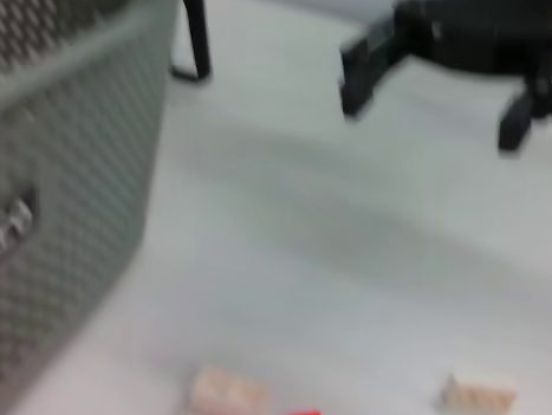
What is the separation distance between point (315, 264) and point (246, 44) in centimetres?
36.7

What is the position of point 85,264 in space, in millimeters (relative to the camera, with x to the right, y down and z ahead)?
(-82, 24, 311)

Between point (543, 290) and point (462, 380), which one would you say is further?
point (543, 290)

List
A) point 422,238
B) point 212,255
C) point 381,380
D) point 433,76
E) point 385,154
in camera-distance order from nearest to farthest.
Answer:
point 381,380 < point 212,255 < point 422,238 < point 385,154 < point 433,76

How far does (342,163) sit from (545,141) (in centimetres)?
21.7

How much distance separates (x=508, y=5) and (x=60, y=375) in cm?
27.3

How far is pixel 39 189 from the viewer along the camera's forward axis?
249 millimetres

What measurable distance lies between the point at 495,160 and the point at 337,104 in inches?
5.60

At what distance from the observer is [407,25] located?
361 millimetres

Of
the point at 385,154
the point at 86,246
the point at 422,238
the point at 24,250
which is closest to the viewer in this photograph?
the point at 24,250

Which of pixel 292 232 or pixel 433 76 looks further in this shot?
pixel 433 76

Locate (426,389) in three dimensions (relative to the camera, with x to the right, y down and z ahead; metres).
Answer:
(0.073, 0.088, 0.351)

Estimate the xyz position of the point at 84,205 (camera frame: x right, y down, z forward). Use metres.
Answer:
(-0.077, -0.001, 0.290)

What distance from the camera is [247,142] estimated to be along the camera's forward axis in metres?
0.541

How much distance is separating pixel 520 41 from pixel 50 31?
9.66 inches

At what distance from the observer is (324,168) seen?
52.5 centimetres

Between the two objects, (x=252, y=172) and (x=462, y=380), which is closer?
(x=462, y=380)

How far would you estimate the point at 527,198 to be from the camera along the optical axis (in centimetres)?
54.2

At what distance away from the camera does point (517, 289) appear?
43.7 centimetres

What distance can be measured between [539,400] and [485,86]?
0.443 meters

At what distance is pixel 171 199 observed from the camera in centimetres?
45.5

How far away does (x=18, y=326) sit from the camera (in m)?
0.266

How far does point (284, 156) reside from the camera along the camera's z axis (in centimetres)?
53.1
